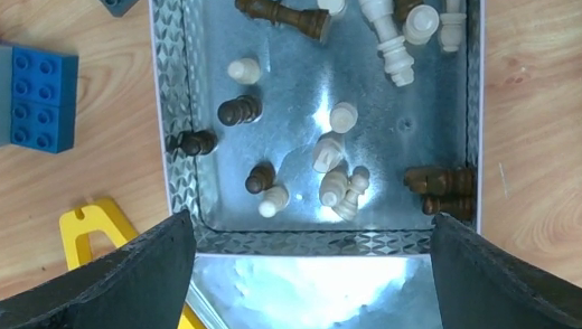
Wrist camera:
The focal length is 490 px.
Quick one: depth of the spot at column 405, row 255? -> Around 262 millimeters.
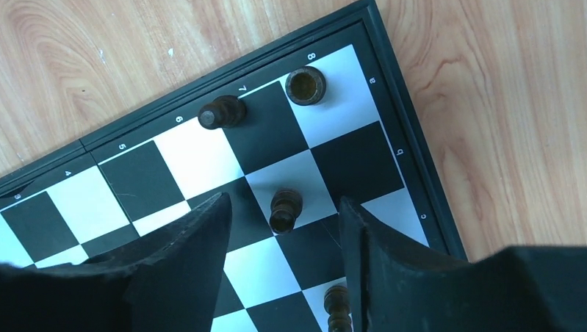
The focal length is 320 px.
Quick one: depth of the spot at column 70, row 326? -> Around 50 millimeters.
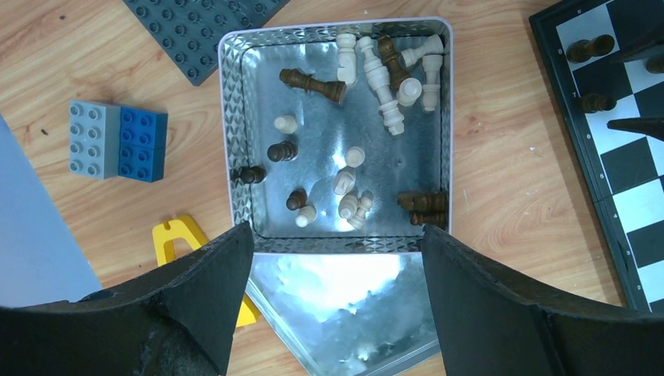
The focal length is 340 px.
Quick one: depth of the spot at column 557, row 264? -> Around 313 millimeters.
